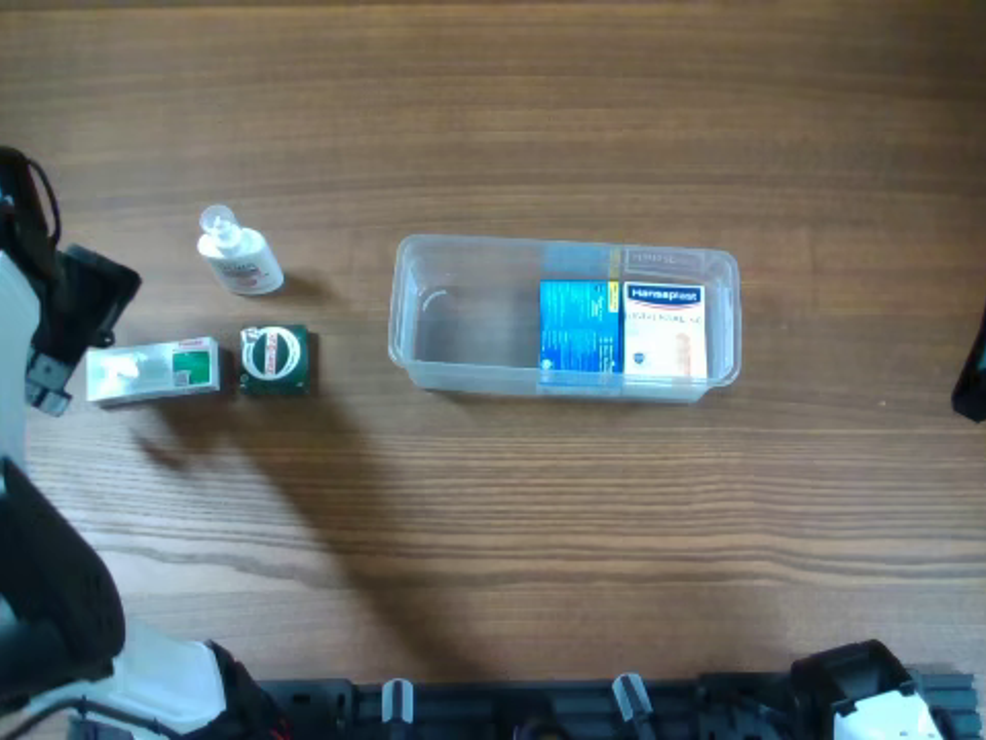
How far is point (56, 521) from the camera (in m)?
0.461
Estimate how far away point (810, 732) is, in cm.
71.0
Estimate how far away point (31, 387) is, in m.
0.749
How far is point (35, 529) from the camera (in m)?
0.434
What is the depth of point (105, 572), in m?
0.501
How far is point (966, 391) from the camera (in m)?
0.419
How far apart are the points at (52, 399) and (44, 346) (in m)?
0.066
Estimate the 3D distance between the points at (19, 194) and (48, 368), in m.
0.145
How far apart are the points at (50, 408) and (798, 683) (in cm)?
62.5
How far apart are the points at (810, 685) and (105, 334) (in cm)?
61.4
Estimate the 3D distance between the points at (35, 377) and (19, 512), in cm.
34.5
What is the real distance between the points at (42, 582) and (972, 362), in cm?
44.2
